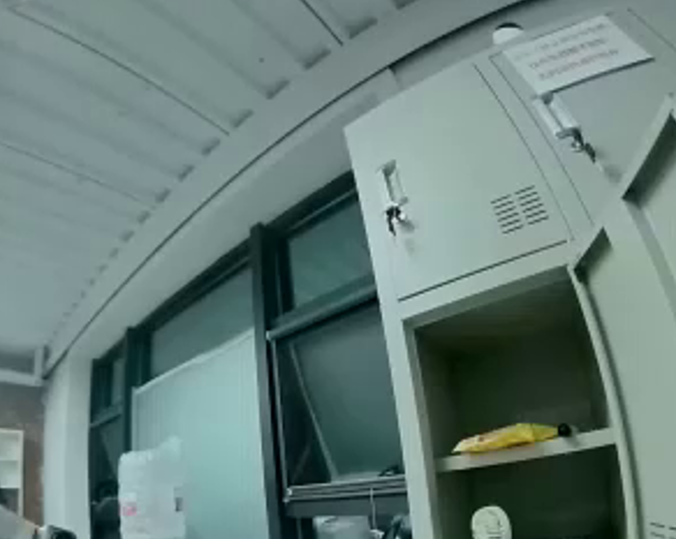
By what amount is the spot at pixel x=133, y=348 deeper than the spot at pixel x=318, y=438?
approx. 1.28 m

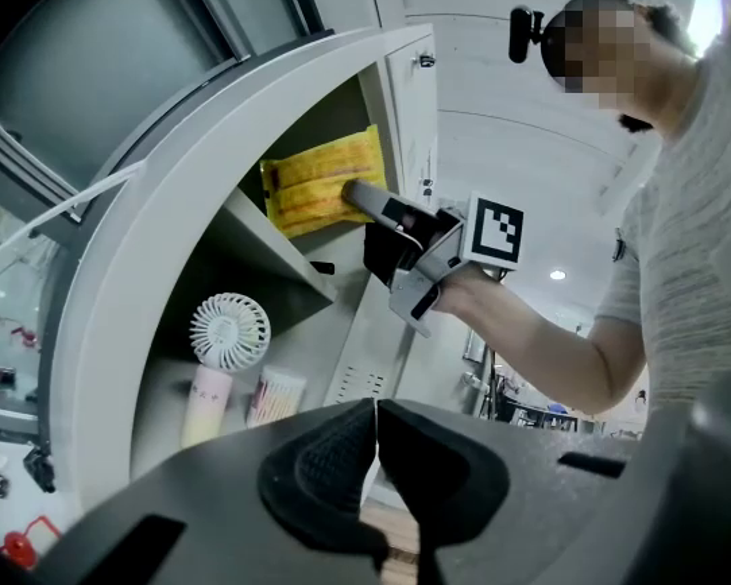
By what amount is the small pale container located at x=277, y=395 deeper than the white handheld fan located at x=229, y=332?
approx. 0.06 m

